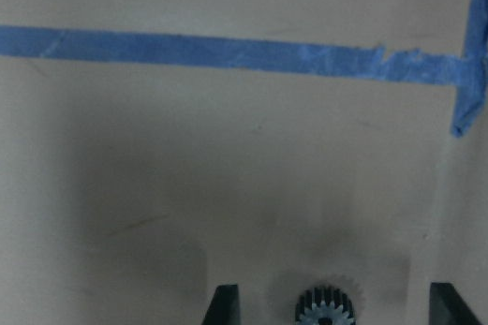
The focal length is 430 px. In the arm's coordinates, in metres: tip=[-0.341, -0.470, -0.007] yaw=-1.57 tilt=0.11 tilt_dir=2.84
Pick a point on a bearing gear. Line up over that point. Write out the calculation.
Bearing gear: at (325, 314)
Going straight down, the gripper lands at: (333, 302)
Gap right in the picture ~ -0.003 m
Gap up in the picture ~ -0.001 m
Picture right, in the arm's axes = (cos(yaw), sin(yaw)) = (cos(-1.57), sin(-1.57)) = (0.001, -1.000)
Picture up, in the arm's axes = (-sin(yaw), cos(yaw)) = (1.000, 0.001)
Move = gap right * picture right + gap up * picture up = -0.003 * (0.001, -1.000) + (-0.001) * (1.000, 0.001) = (-0.001, 0.003) m
Target = tip + move = (-0.341, -0.470) + (-0.001, 0.003) = (-0.342, -0.467) m
Distance to move = sqrt((-0.001)**2 + 0.003**2) = 0.003 m
Already lined up (within 0.02 m)? 0.003 < 0.02, so yes
